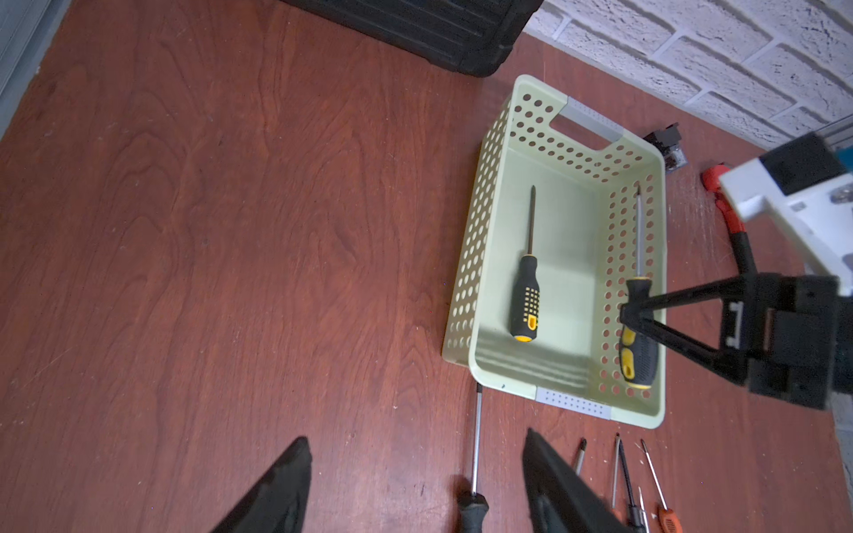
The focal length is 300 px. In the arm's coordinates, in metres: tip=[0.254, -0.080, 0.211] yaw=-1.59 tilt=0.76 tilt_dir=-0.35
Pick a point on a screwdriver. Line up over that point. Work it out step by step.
Screwdriver: at (525, 291)
Spot straight below the gripper: (353, 384)
Gap right in the image ~ 0.178 m
Gap up in the image ~ 0.087 m
Image right, in the arm's axes = (cos(yaw), sin(yaw)) = (cos(-1.59), sin(-1.59)) = (-0.019, -1.000)
Image up, in the arm's axes = (-sin(yaw), cos(yaw)) = (1.000, -0.019)
Move = gap right * image right + gap up * image up = 0.178 * (-0.019, -1.000) + 0.087 * (1.000, -0.019) = (0.084, -0.180) m
Target = tip + move = (0.254, -0.080) + (0.084, -0.180) = (0.338, -0.260) m
Length of the move = sqrt(0.084**2 + (-0.180)**2) = 0.199 m
Lined up to begin with (within 0.02 m)? 0.199 >= 0.02, so no
